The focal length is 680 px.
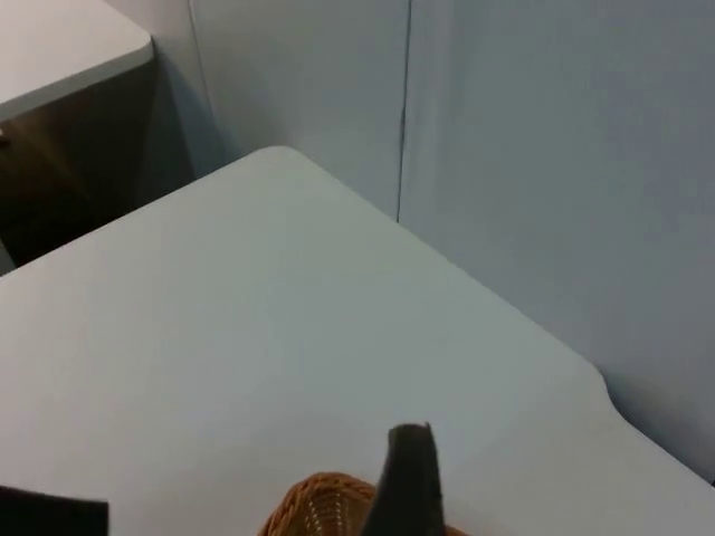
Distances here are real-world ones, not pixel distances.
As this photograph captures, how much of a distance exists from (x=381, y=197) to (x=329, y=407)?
27.2 centimetres

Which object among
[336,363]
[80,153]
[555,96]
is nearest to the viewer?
[555,96]

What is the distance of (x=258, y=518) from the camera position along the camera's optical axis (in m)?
0.541

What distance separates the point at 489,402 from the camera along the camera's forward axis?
24.10 inches

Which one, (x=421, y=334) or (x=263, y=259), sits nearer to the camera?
(x=421, y=334)

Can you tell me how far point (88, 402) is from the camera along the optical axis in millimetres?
613

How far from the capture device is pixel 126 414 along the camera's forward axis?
23.80 inches

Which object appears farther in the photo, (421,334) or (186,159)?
(186,159)

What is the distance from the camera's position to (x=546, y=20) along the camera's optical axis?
482 mm

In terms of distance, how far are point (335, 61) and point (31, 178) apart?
1.582 m

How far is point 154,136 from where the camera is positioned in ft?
4.094

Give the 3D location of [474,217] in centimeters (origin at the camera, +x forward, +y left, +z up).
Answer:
(66.3, -11.5, 6.8)

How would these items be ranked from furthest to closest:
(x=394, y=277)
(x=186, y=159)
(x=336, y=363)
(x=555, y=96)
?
(x=186, y=159) → (x=394, y=277) → (x=336, y=363) → (x=555, y=96)

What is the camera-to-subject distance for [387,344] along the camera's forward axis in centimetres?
65.7

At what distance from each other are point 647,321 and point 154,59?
0.838m

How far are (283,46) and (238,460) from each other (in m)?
0.458

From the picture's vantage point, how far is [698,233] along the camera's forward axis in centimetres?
48.3

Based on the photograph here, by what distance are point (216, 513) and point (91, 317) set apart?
9.94 inches

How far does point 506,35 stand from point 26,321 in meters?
0.517

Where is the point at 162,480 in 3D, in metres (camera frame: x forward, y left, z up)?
(0.563, 0.159, -0.159)

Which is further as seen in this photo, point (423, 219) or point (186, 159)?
point (186, 159)

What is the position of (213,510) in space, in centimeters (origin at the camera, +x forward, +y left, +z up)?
(54.5, 11.3, -17.8)

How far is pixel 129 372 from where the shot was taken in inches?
25.02
